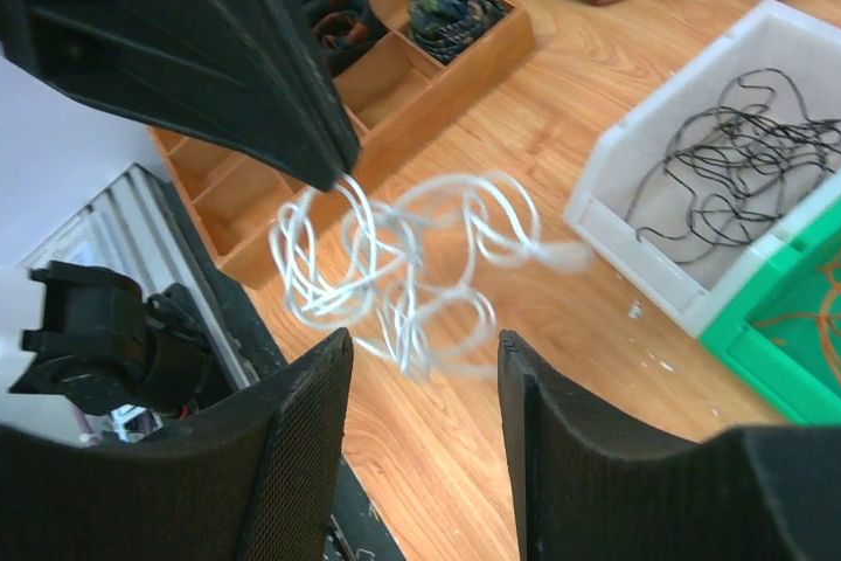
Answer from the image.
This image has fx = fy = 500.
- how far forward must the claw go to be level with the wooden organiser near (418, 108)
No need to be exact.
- About 31 cm.
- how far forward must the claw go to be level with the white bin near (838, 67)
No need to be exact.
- About 21 cm.
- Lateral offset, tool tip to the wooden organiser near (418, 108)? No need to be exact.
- Roughly 2 cm to the left for the wooden organiser near (418, 108).
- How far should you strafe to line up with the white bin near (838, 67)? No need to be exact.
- Estimate: 24 cm to the right.
